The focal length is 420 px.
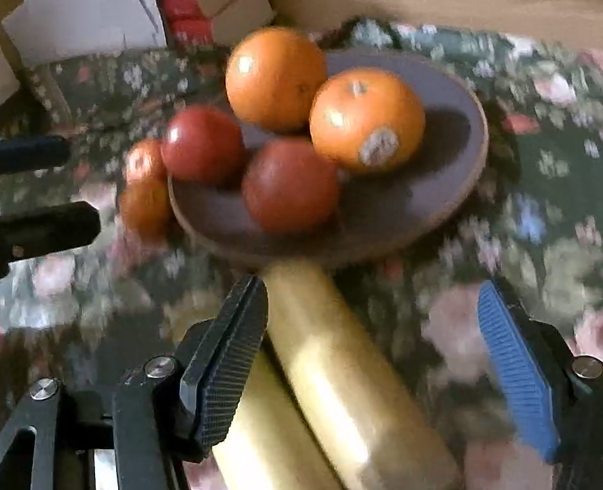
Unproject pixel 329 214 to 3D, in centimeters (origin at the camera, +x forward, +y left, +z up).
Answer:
(20.6, -1.4, 1.5)

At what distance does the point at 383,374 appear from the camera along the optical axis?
14.0cm

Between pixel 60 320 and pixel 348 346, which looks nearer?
pixel 348 346

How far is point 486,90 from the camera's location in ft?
0.884

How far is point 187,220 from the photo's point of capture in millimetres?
225

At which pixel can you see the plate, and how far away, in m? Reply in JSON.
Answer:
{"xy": [451, 175], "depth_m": 0.208}

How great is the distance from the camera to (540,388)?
6.9 cm

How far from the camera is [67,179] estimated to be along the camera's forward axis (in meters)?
0.309

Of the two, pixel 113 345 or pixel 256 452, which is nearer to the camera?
pixel 256 452

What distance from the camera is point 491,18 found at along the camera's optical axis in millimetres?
307

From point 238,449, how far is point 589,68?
1.133ft

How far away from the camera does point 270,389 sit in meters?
0.150

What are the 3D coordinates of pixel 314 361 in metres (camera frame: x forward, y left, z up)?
(0.145, -0.003, -0.041)

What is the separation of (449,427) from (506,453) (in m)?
0.025

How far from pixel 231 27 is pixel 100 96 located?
15.7 centimetres

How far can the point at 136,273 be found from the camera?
0.235 m

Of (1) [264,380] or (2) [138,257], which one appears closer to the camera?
(1) [264,380]

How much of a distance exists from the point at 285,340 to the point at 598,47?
34.6cm
